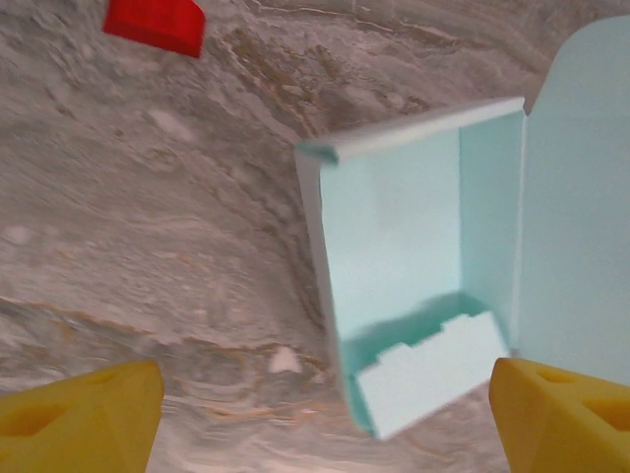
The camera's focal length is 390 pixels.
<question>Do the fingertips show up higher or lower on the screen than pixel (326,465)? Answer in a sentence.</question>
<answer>The fingertips are higher in the image.</answer>
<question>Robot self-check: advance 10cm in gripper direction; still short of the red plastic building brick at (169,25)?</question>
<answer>Yep</answer>
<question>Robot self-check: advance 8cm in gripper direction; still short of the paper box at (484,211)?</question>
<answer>Yep</answer>
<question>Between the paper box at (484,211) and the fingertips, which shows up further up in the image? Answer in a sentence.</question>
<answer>In the image, the paper box at (484,211) appears further up.</answer>
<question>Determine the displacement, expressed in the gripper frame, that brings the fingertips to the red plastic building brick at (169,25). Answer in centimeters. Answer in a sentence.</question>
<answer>In the gripper's frame, the offset from the fingertips to the red plastic building brick at (169,25) is 10.6cm to the left, 8.9cm up and 22.6cm forward.</answer>
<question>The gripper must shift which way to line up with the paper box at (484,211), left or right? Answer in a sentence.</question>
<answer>In this image, the paper box at (484,211) sits on the gripper's right.</answer>
